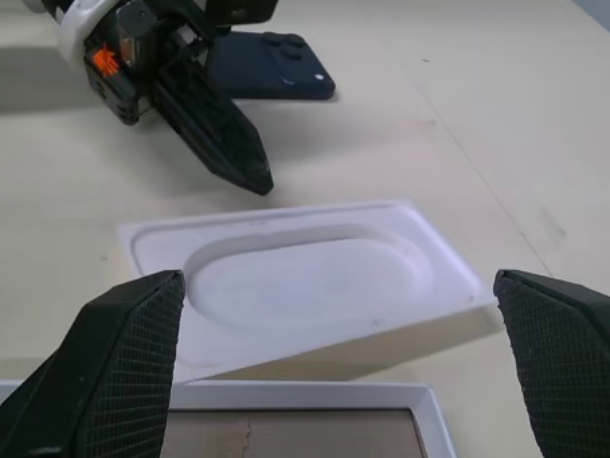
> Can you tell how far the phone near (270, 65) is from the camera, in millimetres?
About 381 millimetres.
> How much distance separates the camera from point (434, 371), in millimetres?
About 246 millimetres.
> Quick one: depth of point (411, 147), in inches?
About 14.8 inches.
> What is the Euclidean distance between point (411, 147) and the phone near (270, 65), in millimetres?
About 116 millimetres.
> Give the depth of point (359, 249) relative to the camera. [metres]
About 0.292 metres.
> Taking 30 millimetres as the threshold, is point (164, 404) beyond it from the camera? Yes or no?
Yes.
